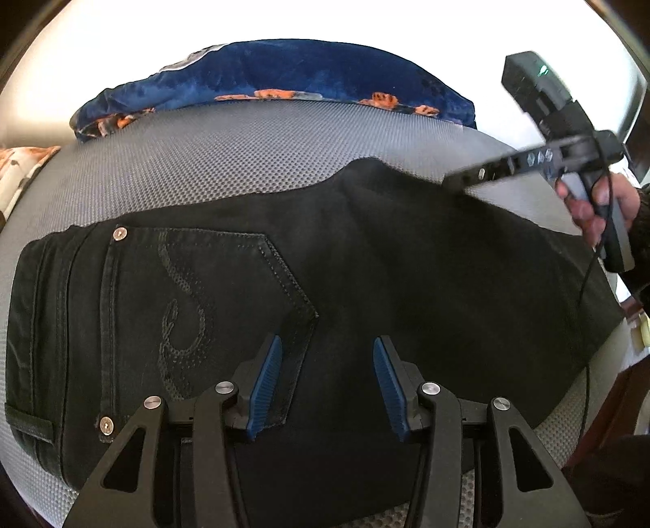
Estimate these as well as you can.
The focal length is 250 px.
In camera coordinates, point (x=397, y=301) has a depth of 15.0 centimeters.
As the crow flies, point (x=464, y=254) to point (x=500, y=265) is 4.3 centimeters.
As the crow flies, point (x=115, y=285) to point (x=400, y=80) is 48.4 centimeters.
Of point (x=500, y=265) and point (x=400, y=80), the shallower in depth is point (x=500, y=265).
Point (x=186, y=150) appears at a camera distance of 23.3 centimeters.
